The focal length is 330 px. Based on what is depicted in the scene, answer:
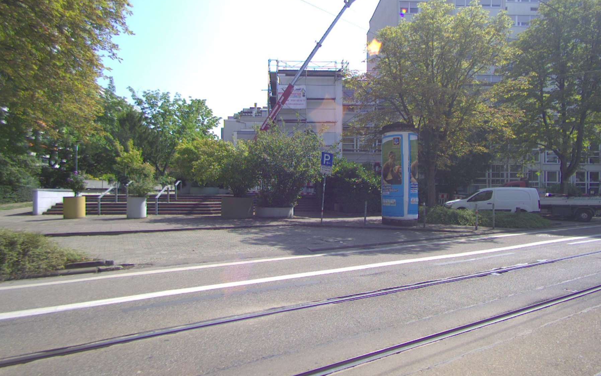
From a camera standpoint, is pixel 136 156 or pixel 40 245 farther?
pixel 136 156

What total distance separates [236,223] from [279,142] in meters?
4.66

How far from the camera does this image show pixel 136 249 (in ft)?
28.6

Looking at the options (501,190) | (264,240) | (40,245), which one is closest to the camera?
(40,245)

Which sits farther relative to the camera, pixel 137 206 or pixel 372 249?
pixel 137 206

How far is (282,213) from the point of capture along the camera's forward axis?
673 inches

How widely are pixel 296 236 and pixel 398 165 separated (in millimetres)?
5670

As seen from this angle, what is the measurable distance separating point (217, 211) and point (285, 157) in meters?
5.33

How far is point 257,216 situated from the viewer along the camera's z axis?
16891mm

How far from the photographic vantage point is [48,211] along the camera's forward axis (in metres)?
17.5

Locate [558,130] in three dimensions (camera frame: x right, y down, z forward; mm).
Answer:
(17116, -3637, 22109)

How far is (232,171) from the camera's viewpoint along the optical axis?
50.8 feet

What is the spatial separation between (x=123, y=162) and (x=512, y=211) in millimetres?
26531

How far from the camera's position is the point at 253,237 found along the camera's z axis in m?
10.9

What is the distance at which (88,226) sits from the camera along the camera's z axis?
12.2 metres

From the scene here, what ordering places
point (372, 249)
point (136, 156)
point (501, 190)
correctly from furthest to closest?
1. point (136, 156)
2. point (501, 190)
3. point (372, 249)

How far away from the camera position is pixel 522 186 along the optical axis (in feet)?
56.2

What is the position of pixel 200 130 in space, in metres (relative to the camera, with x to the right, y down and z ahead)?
(-13.17, -7.24, 43.15)

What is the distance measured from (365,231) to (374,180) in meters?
8.08

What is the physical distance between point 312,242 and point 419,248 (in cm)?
310

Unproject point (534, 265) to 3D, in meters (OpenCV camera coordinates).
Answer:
(4.95, 1.57, 7.03)

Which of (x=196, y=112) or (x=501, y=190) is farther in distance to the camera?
(x=196, y=112)

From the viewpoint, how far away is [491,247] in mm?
9274
